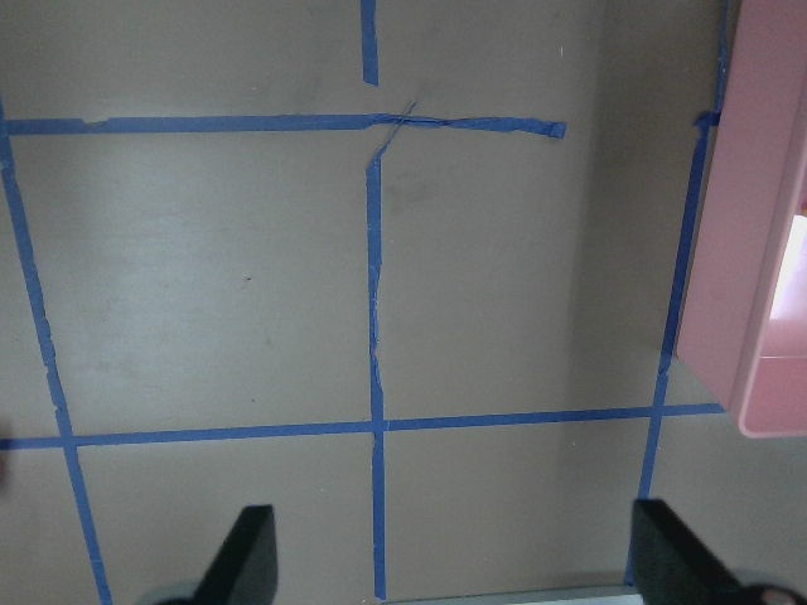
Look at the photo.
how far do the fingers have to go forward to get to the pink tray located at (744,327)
Close to 232mm.
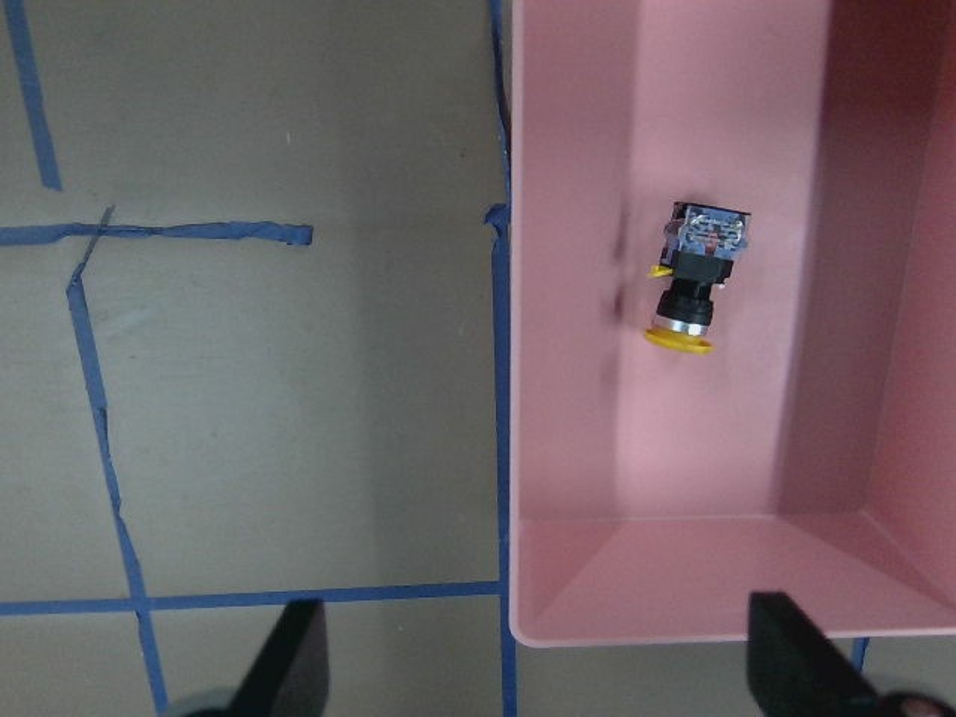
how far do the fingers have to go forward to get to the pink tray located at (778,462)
Close to 262mm.
